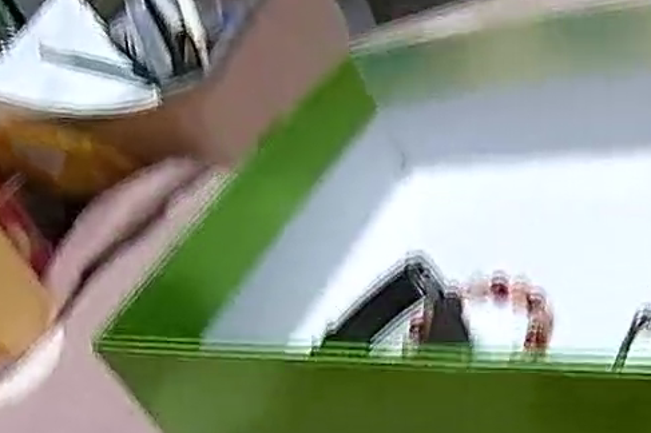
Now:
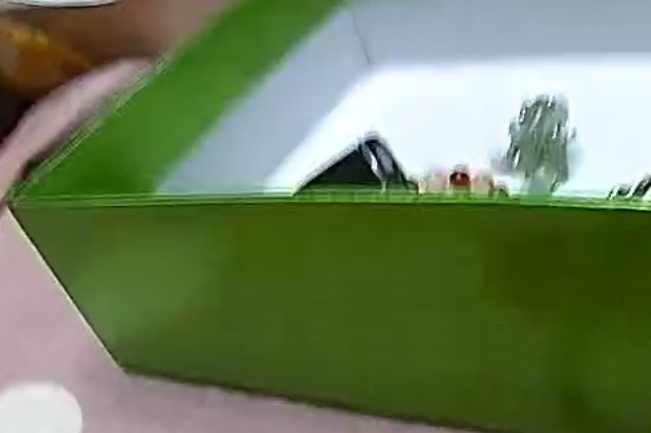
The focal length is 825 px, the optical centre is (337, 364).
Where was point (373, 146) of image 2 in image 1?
[419, 269]
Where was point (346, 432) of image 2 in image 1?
out of view
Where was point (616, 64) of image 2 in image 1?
[637, 157]
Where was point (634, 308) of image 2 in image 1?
out of view
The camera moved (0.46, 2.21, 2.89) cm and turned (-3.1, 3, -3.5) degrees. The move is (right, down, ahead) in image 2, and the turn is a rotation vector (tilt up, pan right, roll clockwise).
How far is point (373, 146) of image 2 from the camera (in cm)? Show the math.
Match in image 1: (419, 269)
Lens distortion: small
With the camera's turn undone = (419, 269) rotated by (3.1, -3, 3.5) degrees = (383, 228)
Parallax in y = 228 - 146 = 82 px
Pixels from centre = 228 - 364 = -136 px
Depth = (focal length × move down - pixels from centre × move ahead) / parallax = (825 × 2.21 - (-136) × 2.89) / 82 = (1823.25 - (-393.04)) / 82 = 2216.29 / 82 = 27.0 cm
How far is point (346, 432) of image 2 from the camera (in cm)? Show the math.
Match in image 1: out of view, so can't triangulate
Depth ≈ 22.3 cm
